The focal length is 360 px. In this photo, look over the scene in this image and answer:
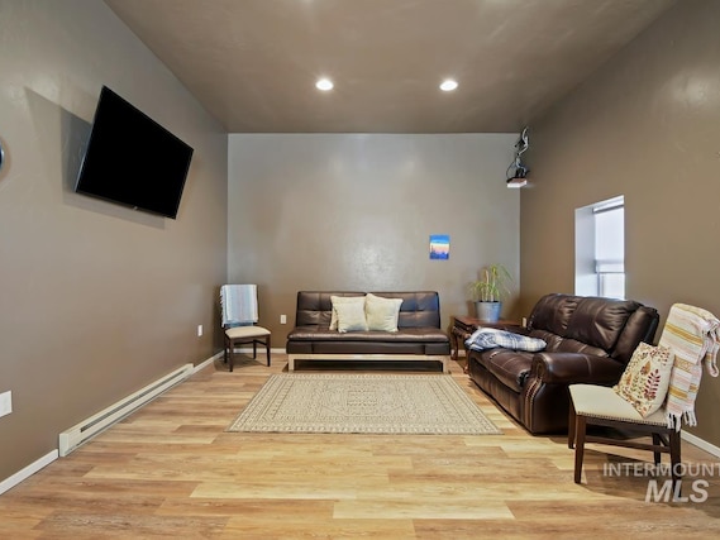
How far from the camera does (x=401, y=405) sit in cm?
312

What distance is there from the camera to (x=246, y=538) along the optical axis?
1.56 m

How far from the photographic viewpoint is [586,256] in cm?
372

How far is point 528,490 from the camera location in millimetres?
1937

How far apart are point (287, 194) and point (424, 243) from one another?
204 cm

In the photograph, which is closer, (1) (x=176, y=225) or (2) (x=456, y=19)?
(2) (x=456, y=19)

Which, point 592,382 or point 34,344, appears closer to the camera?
point 34,344

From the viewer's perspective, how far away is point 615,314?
269cm

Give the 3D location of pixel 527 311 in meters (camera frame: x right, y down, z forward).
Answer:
(2.23, 0.56, 4.84)

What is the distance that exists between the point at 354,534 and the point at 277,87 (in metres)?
3.79

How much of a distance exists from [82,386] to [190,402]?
93cm

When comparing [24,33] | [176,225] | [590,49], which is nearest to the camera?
[24,33]

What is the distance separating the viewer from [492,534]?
63.3 inches

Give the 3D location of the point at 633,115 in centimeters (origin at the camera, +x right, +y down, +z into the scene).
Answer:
(223, -126, 297)

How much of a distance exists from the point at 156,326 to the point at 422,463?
255cm

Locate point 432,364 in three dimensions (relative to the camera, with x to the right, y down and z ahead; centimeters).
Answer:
(89, 118, 448)

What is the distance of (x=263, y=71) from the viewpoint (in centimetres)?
336

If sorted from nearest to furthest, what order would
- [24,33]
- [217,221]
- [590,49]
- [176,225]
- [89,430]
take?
[24,33], [89,430], [590,49], [176,225], [217,221]

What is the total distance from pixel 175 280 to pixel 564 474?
11.7 feet

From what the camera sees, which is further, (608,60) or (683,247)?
(608,60)

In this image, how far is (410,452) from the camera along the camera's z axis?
2326mm

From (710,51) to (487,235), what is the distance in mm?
2930

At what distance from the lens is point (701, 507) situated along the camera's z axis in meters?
1.81
